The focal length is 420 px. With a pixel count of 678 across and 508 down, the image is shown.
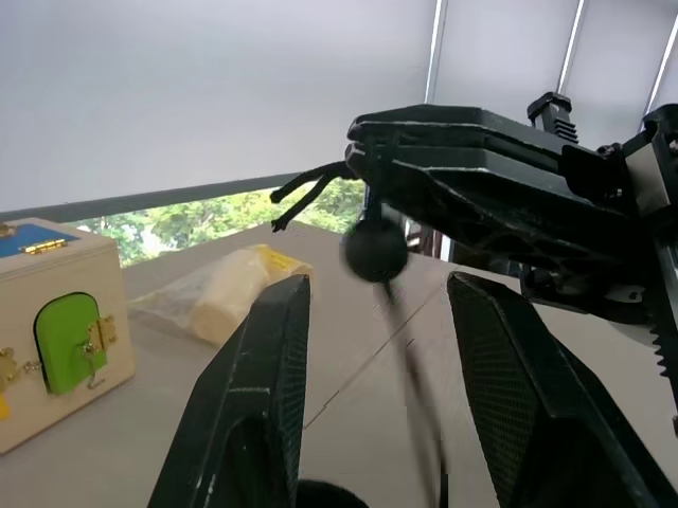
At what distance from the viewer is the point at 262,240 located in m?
0.750

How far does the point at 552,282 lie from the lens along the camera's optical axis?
11.9cm

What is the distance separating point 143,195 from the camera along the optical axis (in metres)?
0.723

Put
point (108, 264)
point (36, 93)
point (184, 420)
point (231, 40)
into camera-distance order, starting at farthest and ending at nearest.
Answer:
1. point (231, 40)
2. point (36, 93)
3. point (108, 264)
4. point (184, 420)

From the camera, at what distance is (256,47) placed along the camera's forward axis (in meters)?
0.824

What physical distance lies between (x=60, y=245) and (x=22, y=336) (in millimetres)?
68

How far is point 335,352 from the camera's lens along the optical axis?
439mm

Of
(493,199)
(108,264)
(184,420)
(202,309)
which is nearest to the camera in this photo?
(184,420)

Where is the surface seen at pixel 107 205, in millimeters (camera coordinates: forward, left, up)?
(669, 371, 80)

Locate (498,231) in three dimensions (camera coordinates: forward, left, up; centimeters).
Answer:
(8.6, -3.2, 0.5)

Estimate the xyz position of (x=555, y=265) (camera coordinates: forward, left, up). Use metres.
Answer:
(0.098, -0.051, -0.002)

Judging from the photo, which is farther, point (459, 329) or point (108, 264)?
point (108, 264)

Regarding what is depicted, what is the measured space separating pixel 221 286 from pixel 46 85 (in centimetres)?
39.9

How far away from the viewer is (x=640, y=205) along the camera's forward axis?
0.318 feet

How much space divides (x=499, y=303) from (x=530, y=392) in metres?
0.023

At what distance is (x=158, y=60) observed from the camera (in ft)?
2.219

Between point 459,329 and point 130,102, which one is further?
point 130,102

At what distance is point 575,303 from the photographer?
12.0 centimetres

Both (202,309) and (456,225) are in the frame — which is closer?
(456,225)

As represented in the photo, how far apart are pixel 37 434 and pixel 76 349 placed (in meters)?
0.066

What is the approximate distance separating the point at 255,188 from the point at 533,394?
0.920 meters

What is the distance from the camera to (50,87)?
1.852ft

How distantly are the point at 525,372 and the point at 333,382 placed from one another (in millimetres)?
347
